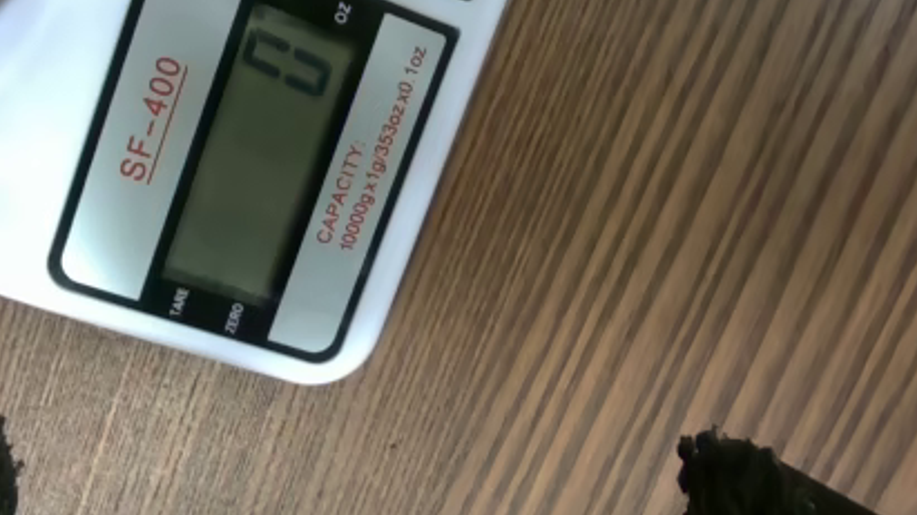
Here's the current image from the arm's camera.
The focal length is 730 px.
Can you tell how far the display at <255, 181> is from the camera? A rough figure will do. Maybe 5in.
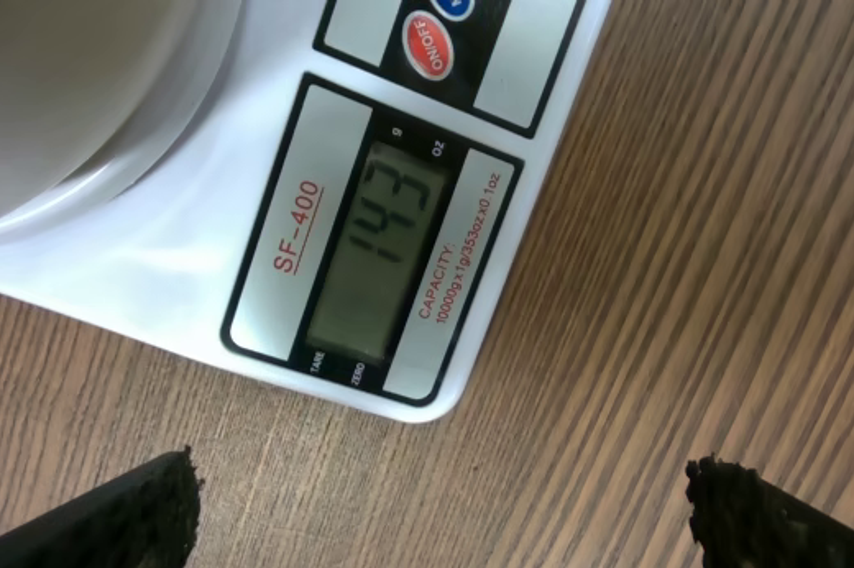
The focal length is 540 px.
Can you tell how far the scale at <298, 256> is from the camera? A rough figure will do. Maybe 5in.
